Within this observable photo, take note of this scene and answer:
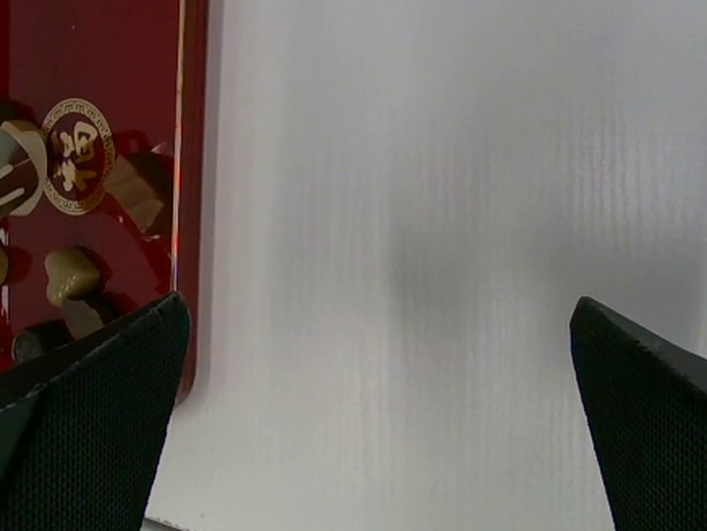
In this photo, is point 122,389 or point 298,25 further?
point 298,25

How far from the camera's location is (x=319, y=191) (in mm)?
244

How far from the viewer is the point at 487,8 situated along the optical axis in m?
0.204

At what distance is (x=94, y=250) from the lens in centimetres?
30.6

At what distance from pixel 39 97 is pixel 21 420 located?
10.78 inches

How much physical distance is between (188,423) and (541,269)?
174 mm

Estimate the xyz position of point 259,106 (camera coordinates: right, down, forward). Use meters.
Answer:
(-0.037, -0.064, 0.254)

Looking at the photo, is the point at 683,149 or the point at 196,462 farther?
the point at 196,462

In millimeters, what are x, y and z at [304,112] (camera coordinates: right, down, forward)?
(-19, -59, 243)

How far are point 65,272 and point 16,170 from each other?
0.172 ft

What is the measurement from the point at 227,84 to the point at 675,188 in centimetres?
17.5

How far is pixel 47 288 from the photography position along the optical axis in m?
0.308

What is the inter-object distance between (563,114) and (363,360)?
0.376ft

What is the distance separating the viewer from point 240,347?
271 mm

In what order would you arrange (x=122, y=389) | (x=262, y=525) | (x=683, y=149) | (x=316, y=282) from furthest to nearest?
1. (x=262, y=525)
2. (x=316, y=282)
3. (x=683, y=149)
4. (x=122, y=389)

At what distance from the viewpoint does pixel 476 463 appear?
22.4 centimetres

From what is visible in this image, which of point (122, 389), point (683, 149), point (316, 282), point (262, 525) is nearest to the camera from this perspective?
point (122, 389)

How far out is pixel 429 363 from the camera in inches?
9.02

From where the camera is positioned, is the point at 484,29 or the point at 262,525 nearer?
the point at 484,29

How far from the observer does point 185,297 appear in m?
0.270

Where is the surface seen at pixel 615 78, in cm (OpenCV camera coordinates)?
(8.1, -5.7, 18.7)

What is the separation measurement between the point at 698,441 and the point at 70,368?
95mm

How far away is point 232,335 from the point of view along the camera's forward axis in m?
0.273
